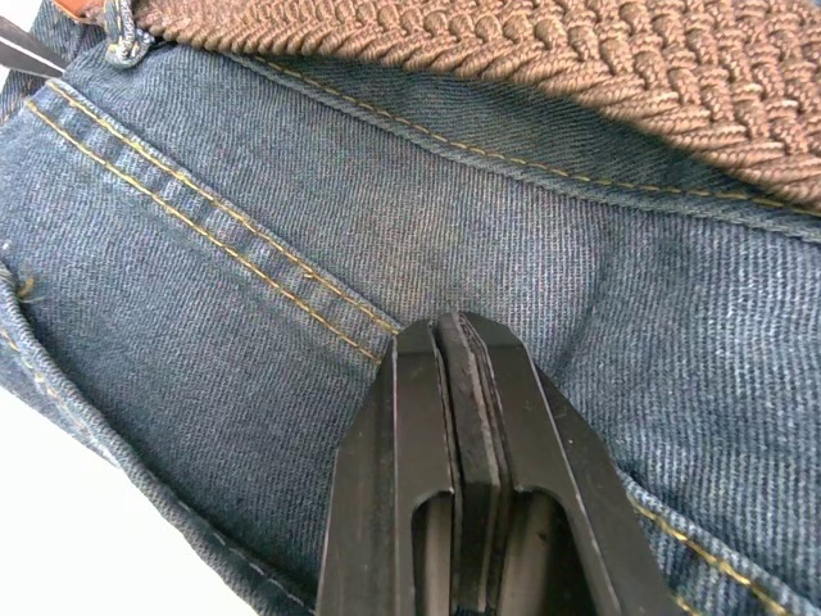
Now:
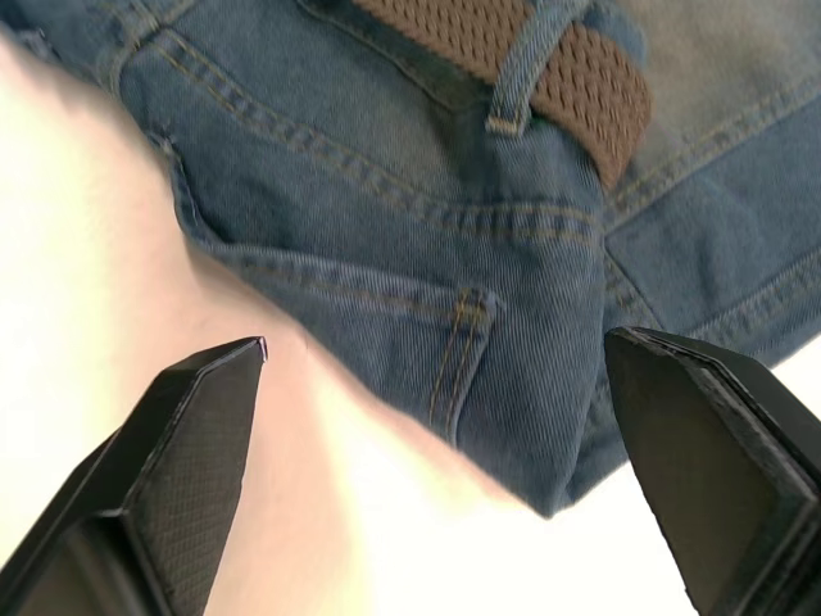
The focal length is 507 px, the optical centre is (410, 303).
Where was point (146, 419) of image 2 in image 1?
on the gripper
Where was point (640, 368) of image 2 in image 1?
on the gripper
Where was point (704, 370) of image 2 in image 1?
on the gripper
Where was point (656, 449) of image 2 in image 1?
on the gripper
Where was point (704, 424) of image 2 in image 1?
on the gripper
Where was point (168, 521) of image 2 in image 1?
on the gripper
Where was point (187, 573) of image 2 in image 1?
on the gripper
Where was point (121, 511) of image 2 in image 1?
on the gripper
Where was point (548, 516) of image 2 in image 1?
out of view
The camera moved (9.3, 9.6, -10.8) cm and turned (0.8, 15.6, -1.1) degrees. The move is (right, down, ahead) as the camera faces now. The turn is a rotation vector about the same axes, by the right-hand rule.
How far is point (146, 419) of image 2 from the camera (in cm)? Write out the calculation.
Match in image 1: it moves with the camera, so can't triangulate
Depth by eye: about 6.7 cm
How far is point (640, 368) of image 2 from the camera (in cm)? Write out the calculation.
Match in image 1: it moves with the camera, so can't triangulate
Depth by eye: about 8.7 cm
